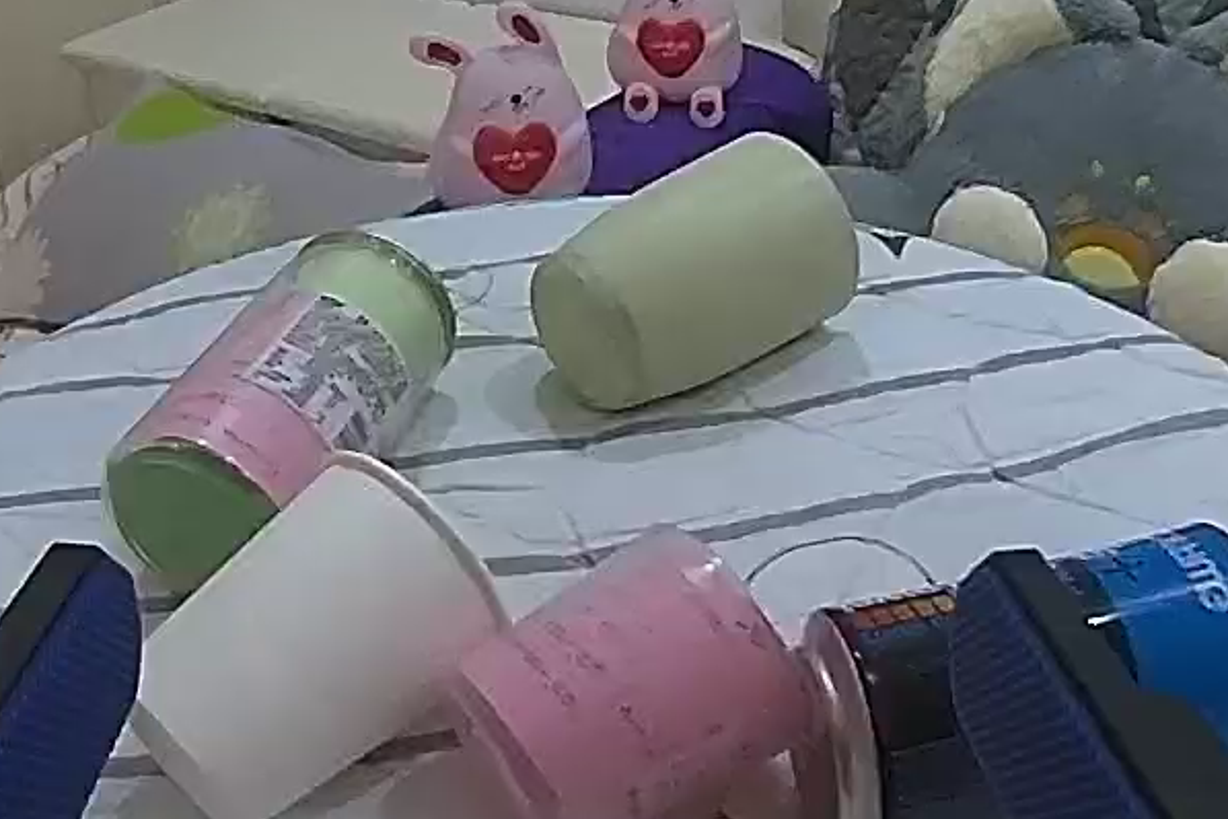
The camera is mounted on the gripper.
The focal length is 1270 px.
### If the pink cup seen at (646, 680) and the white paper cup seen at (328, 632) swapped places, on which side of the white paper cup seen at (328, 632) would the pink cup seen at (646, 680) then be in the image, right or left?
Left

### To drag the pink cup seen at (646, 680) away from the white paper cup seen at (328, 632), should I pull it leftward in the picture?
No

### Suppose you skip the grey plush toy except when it is nearer the camera than the pink cup seen at (646, 680). Do you skip the grey plush toy?
Yes

### After a left-right mirror of this image, would the grey plush toy sit in the right or left half?
Left

### Suppose the image is cut down the middle and the two halves trade places. Would the grey plush toy then sit in the left-hand half?
Yes

